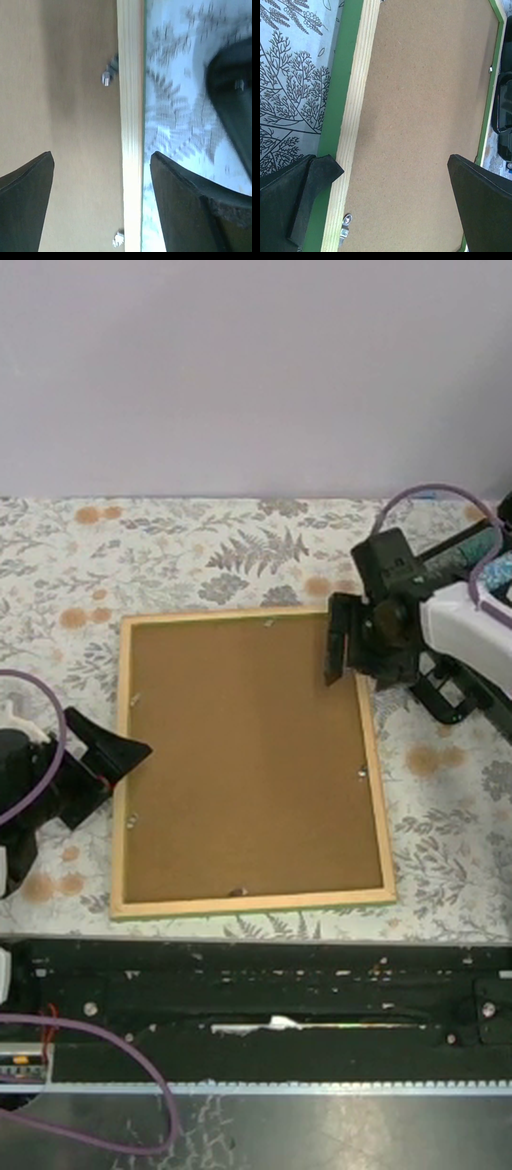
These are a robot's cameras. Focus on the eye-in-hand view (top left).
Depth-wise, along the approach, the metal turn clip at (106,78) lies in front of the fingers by 1.8 in.
